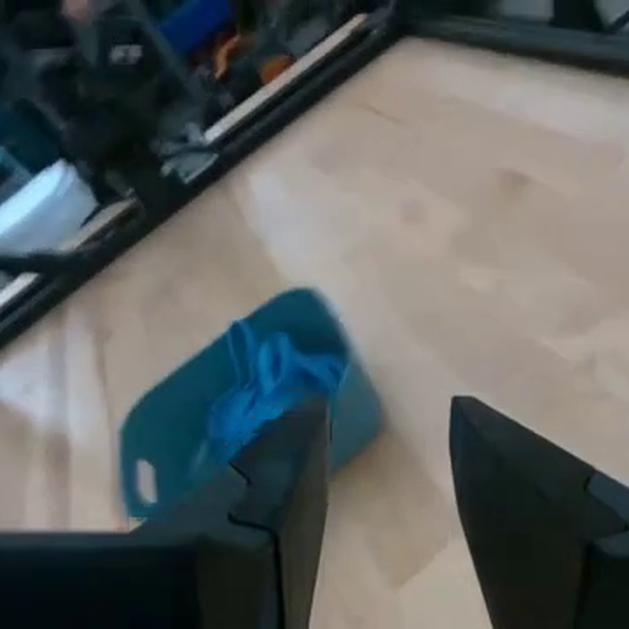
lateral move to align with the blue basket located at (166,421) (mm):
left 126
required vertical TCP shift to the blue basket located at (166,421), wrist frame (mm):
down 139
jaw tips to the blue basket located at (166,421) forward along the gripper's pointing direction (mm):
229
